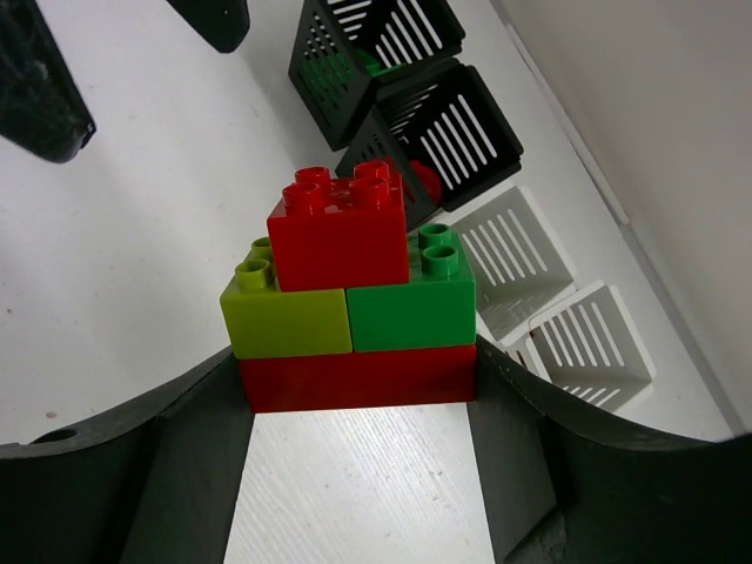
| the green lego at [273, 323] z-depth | 118 millimeters |
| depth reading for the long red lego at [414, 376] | 125 millimeters |
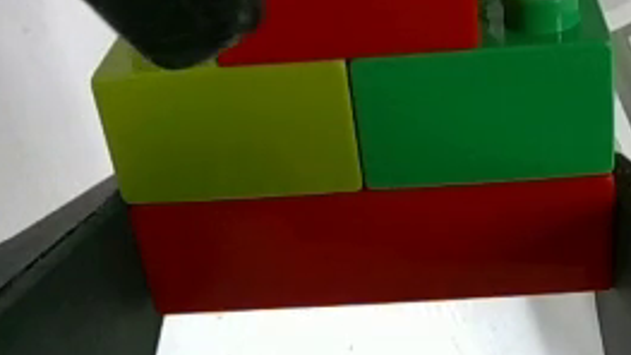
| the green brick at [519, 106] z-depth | 115 millimeters |
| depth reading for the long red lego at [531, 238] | 125 millimeters |
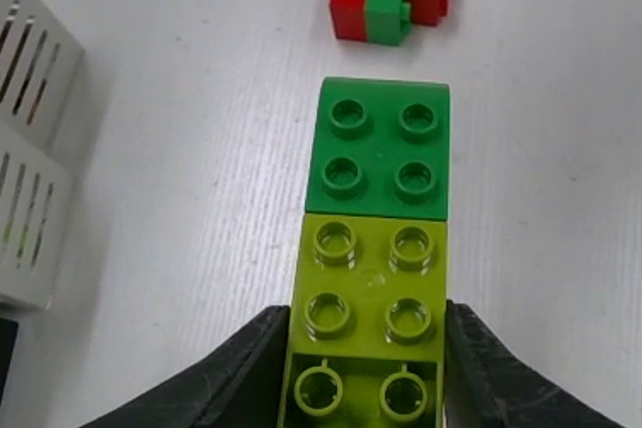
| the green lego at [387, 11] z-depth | 353 millimeters |
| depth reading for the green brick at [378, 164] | 149 millimeters |
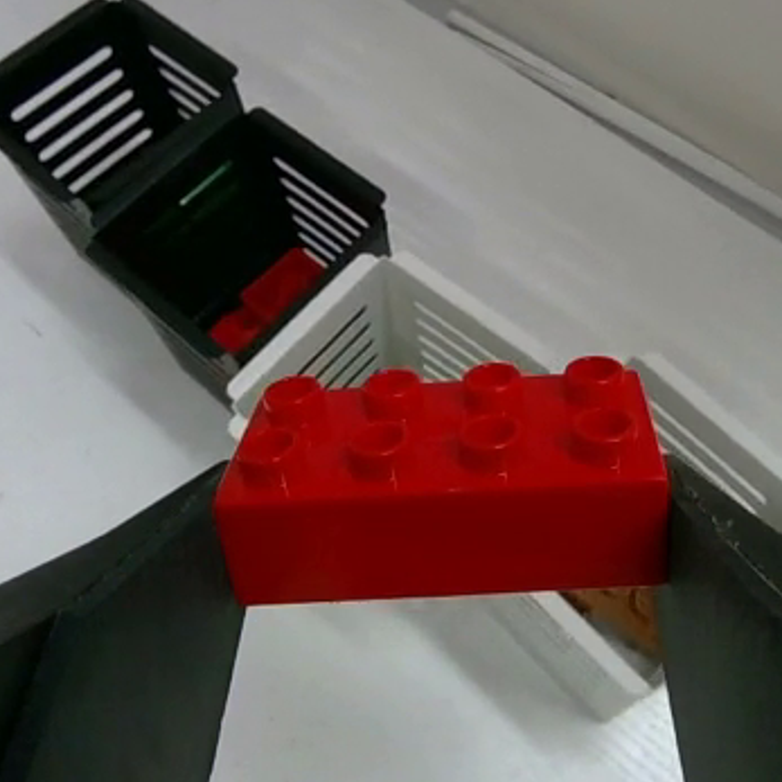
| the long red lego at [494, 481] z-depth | 127 millimeters |
